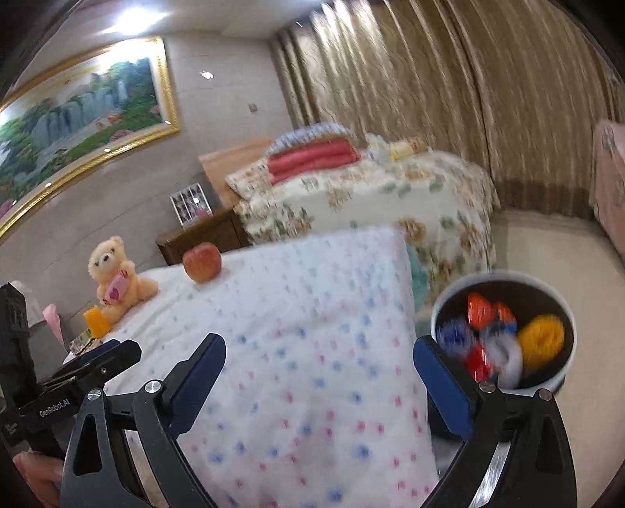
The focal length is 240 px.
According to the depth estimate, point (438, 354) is 0.08 m from the camera.
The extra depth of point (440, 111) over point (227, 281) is 0.93 m.
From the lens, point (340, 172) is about 1.25 m away.
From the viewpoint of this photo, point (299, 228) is 1.28 m away.
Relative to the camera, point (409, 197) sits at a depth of 0.86 m.
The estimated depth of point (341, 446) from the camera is 0.15 m.
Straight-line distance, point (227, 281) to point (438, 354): 0.46 m.
